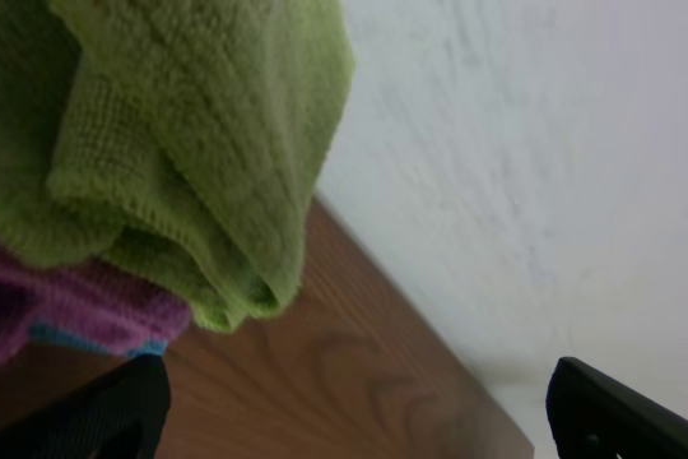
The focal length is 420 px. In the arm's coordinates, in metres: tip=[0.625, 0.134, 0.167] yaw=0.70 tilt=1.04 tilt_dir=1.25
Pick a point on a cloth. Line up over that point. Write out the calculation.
Cloth: at (135, 152)
Spot straight below the gripper: (187, 336)
Error right in the image: about -0.039 m
Error up in the image: about 0.047 m
Image right, in the arm's axes = (cos(yaw), sin(yaw)) = (cos(0.70), sin(0.70)) = (0.765, 0.644)
Image up, in the arm's axes = (-sin(yaw), cos(yaw)) = (-0.644, 0.765)
Move = error right * image right + error up * image up = -0.039 * (0.765, 0.644) + 0.047 * (-0.644, 0.765) = (-0.060, 0.011) m
Goal = tip + move = (0.625, 0.134) + (-0.060, 0.011) = (0.565, 0.145) m
Length of the move = sqrt((-0.060)^2 + 0.011^2) = 0.061 m
Lined up already (within 0.02 m)? 0.061 >= 0.02, so no
